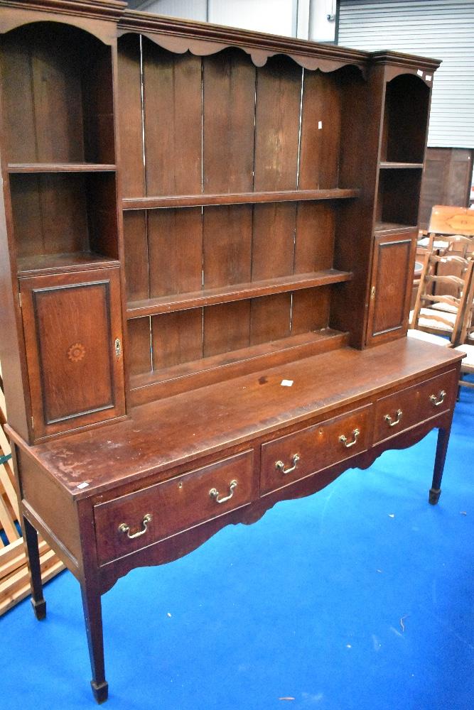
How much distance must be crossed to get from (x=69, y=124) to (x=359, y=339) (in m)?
1.74

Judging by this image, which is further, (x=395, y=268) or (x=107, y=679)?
(x=395, y=268)

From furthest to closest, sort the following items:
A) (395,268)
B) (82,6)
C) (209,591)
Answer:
(395,268), (209,591), (82,6)

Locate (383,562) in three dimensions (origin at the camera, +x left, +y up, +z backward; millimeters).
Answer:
(-695, -987, -2852)

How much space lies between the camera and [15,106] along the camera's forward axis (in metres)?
1.97

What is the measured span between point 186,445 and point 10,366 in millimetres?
674

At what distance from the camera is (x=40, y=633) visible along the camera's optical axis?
2.39m

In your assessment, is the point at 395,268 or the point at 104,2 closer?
the point at 104,2

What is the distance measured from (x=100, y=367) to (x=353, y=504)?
1776 millimetres

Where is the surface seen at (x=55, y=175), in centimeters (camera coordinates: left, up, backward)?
(64, 63, -212)

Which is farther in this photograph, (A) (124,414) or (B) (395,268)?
(B) (395,268)

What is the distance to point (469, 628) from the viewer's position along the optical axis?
248cm

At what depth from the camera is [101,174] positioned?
2.08 meters

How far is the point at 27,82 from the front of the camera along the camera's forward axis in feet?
6.47

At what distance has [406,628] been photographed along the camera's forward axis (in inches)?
97.1

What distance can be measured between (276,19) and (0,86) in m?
6.05

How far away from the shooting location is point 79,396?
215 centimetres

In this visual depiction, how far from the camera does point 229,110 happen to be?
2.49 meters

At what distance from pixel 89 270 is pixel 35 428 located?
1.88 ft

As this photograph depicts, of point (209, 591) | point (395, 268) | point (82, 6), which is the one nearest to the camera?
point (82, 6)

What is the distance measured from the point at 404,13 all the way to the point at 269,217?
4066mm

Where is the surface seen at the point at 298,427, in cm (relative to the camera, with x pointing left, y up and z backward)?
(-24, -29, -240)

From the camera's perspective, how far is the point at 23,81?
77.3 inches
